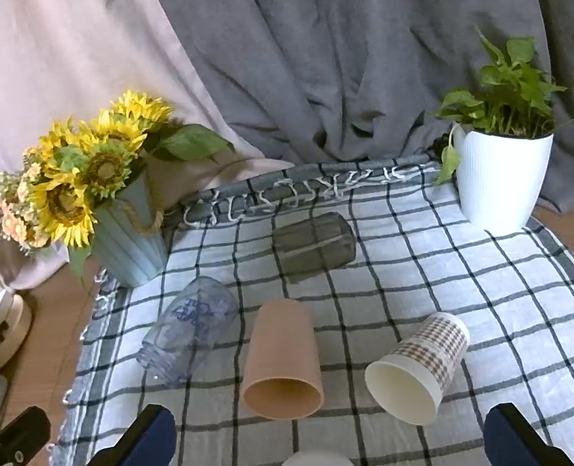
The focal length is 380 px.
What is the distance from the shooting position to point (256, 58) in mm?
499

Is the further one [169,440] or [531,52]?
[531,52]

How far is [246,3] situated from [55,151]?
30.3cm

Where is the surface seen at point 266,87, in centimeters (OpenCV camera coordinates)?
(-3.3, -21.6, 53.3)

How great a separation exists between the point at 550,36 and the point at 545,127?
0.489ft

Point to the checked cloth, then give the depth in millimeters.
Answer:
(539, 319), 346 millimeters

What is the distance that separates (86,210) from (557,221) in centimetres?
64.2

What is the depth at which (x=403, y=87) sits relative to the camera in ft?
1.663

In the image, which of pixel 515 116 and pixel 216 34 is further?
pixel 216 34

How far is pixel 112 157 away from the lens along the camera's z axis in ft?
1.348

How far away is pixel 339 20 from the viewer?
0.499m

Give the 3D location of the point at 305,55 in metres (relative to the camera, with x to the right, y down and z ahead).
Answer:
(0.021, -0.262, 0.513)

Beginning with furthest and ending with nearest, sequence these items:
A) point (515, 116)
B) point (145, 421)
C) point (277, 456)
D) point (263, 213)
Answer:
point (263, 213)
point (515, 116)
point (277, 456)
point (145, 421)

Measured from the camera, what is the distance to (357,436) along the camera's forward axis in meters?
0.298

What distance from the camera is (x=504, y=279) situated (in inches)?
15.98

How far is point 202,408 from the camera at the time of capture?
359 millimetres

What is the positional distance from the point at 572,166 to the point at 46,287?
0.964 metres

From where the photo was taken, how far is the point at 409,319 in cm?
39.5
